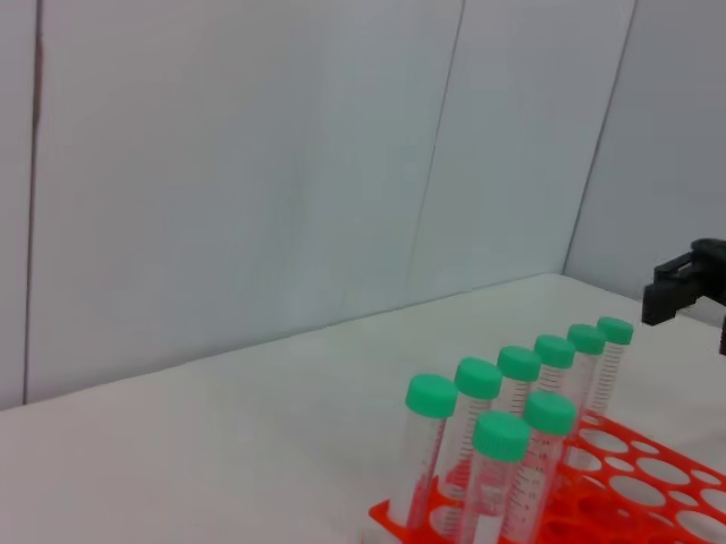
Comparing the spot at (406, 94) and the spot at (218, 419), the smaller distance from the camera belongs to the spot at (218, 419).
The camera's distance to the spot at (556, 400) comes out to 11.7 in.
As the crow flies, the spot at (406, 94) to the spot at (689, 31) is 17.9 in.
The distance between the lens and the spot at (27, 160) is 15.7 in.
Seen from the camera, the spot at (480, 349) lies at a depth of 25.9 in.
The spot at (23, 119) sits 15.3 in from the camera.
